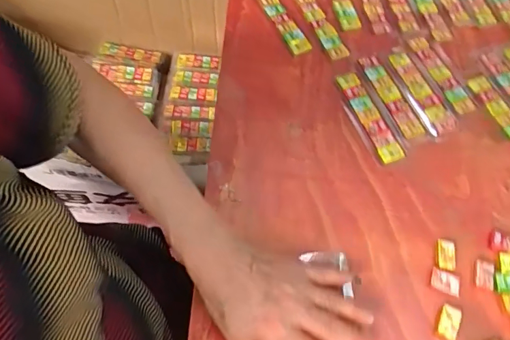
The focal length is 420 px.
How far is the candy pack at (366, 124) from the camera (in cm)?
46.8
